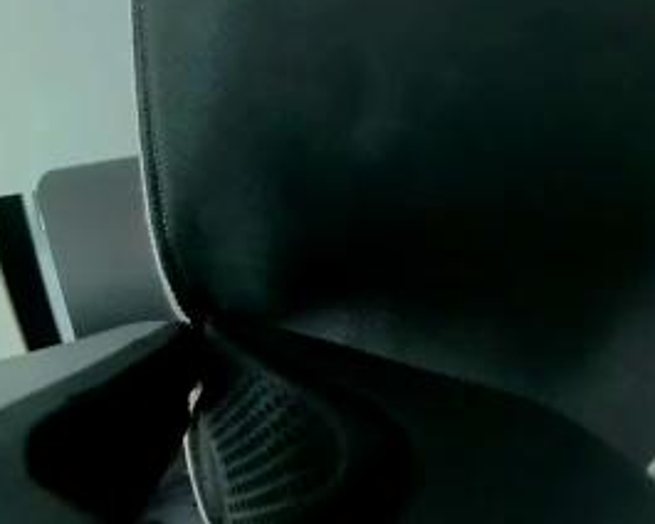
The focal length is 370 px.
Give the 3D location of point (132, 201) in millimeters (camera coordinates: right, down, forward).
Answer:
(-208, -57, 369)

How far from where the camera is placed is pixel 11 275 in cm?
57.7

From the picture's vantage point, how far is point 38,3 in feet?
1.243

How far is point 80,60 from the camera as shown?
465 mm

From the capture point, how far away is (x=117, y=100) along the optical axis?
0.534 m

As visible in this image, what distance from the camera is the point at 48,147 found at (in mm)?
505

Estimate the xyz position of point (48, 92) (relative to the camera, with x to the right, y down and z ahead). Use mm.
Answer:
(-455, -261, 461)

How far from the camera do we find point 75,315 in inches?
15.44

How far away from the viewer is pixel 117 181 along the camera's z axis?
1.153ft

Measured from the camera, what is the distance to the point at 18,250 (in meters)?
0.564

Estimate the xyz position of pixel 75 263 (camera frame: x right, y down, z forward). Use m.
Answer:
(-0.272, 0.017, 0.364)

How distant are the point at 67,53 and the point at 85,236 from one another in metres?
0.362

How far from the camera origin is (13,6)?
358 mm
